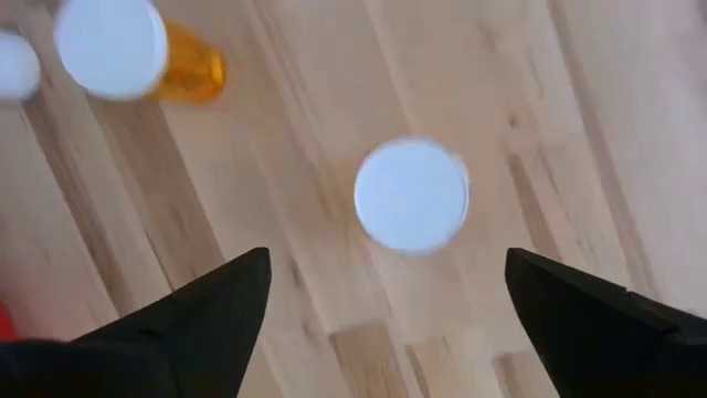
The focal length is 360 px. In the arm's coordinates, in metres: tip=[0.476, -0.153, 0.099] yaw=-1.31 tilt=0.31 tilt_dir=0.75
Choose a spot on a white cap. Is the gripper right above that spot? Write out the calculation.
White cap: pixel (411, 195)
Where the gripper would land: (398, 239)
Error right in the image ≈ 0.005 m
Error up in the image ≈ 0.017 m
Image right, in the arm's axes = (cos(yaw), sin(yaw)) = (cos(-1.31), sin(-1.31)) = (0.258, -0.966)
Image up, in the arm's axes = (-sin(yaw), cos(yaw)) = (0.966, 0.258)
Move = error right × image right + error up × image up = 0.005 × (0.258, -0.966) + 0.017 × (0.966, 0.258) = (0.018, 0.000) m
New position = tip + move = (0.476, -0.153) + (0.018, 0.000) = (0.494, -0.153) m
Length of the move = √(0.018² + 0.000²) = 0.018 m
Lined up (within 0.02 m)? 0.018 < 0.02, so yes
